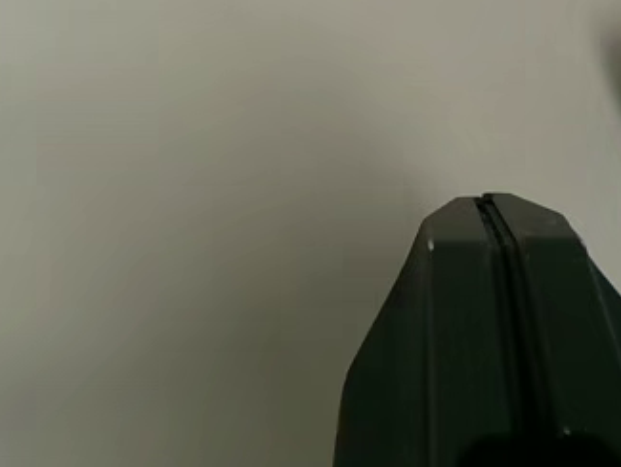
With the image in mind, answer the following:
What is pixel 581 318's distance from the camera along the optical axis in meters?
0.07

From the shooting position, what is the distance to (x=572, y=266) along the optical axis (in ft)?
0.23

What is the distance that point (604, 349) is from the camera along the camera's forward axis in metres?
0.06

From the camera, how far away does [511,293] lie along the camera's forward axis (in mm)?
69
